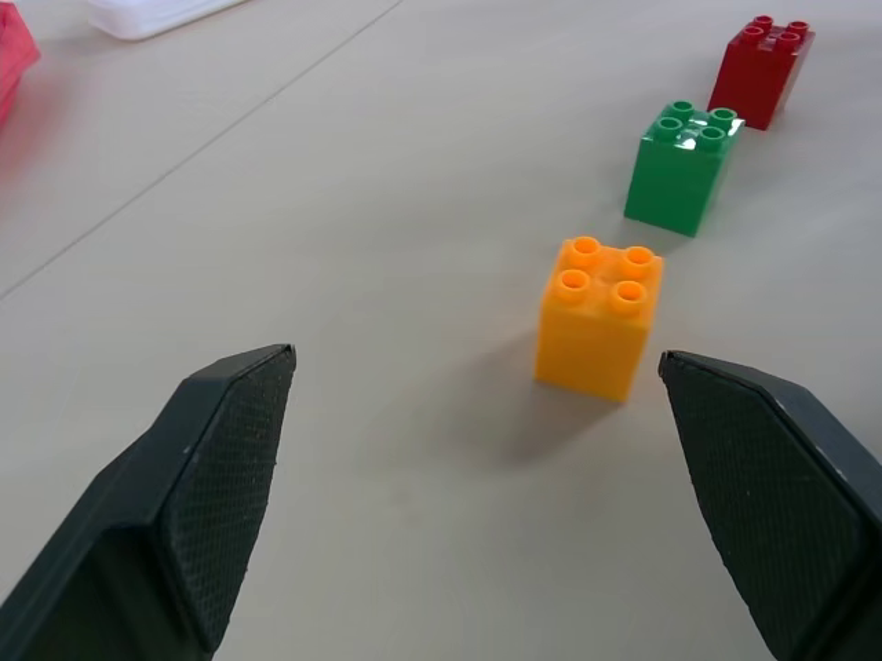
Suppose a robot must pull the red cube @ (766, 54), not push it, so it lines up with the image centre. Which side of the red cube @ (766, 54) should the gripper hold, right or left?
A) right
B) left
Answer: B)
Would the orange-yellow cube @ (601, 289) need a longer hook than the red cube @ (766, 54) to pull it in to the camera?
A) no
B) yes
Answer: A)
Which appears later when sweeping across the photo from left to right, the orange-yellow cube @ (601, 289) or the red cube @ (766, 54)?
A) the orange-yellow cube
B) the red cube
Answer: B)
